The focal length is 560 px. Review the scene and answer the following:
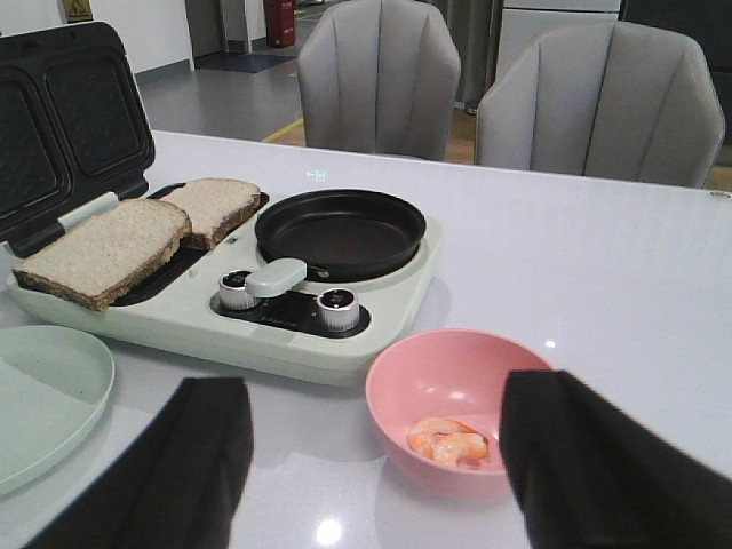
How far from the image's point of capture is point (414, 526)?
1.139 feet

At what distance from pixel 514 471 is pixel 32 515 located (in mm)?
364

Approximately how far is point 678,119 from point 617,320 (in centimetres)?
76.9

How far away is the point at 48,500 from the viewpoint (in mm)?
359

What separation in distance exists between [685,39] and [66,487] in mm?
1291

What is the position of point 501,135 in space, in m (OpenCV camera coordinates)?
(0.287, -0.278, 1.229)

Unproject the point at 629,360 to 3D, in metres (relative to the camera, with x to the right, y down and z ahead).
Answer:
(0.221, 0.084, 0.481)

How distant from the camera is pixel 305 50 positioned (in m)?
1.639

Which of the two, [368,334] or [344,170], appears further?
[344,170]

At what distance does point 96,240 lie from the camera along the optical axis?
1.655 feet

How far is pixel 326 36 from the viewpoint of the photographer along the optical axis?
1.657 m

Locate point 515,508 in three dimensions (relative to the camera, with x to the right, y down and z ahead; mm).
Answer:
(91, 155, 356)

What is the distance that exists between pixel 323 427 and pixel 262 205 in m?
0.288

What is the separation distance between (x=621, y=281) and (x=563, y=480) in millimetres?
563

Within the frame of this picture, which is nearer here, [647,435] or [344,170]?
[647,435]

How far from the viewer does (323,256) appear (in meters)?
0.520

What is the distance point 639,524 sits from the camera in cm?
7.2

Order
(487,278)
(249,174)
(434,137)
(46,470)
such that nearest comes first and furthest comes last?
(46,470) < (487,278) < (249,174) < (434,137)

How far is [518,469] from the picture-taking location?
97mm

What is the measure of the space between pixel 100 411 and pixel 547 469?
15.59 inches

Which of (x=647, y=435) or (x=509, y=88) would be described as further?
(x=509, y=88)

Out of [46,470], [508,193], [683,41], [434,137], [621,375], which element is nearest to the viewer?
[46,470]

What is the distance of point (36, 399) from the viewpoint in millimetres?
436
